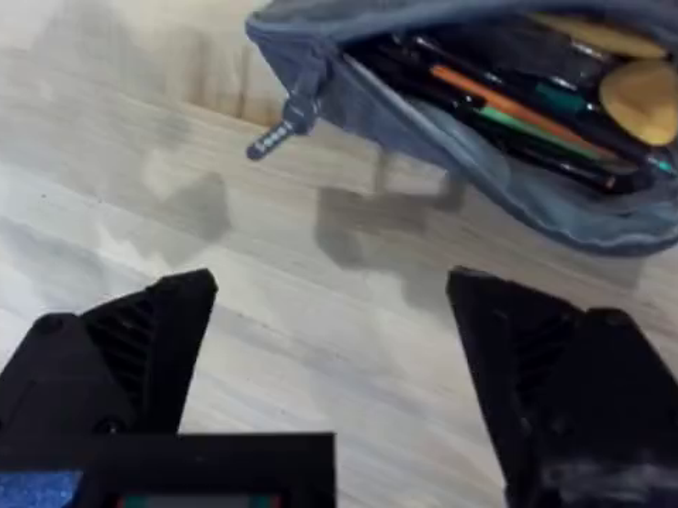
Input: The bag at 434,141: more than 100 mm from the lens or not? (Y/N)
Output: Y
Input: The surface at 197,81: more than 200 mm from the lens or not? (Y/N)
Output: Y
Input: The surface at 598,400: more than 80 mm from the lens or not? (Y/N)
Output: Y
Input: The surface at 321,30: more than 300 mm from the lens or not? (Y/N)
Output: N
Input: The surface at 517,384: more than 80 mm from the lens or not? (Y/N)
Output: Y
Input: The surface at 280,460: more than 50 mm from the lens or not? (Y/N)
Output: Y
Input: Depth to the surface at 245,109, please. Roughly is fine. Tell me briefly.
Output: It's 336 mm away.
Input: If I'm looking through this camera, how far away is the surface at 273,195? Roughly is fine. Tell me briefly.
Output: Roughly 347 mm.
